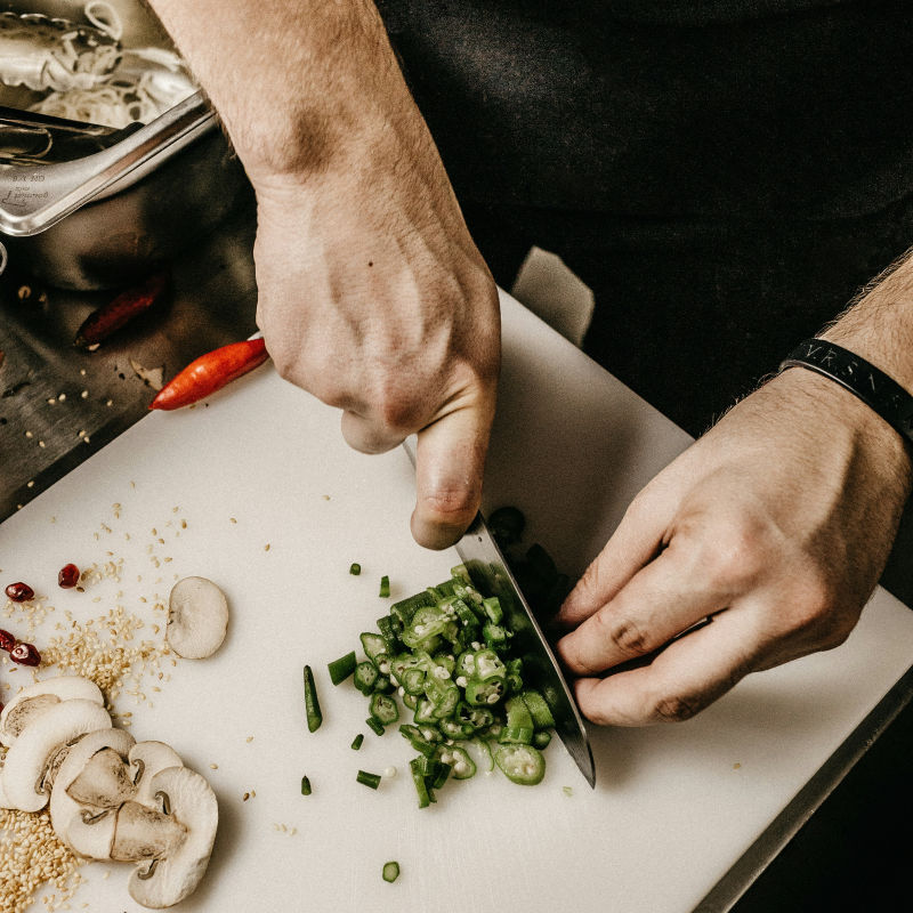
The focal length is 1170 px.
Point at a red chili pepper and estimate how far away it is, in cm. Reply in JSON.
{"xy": [211, 373], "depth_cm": 53.9}
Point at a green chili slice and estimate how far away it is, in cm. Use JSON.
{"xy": [312, 702], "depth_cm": 49.6}
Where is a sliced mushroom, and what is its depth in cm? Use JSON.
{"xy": [78, 815], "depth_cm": 47.0}
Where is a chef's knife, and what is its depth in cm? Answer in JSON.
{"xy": [526, 636], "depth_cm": 47.4}
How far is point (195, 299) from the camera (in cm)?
57.8
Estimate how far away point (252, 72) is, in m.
0.401
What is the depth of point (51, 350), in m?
0.561
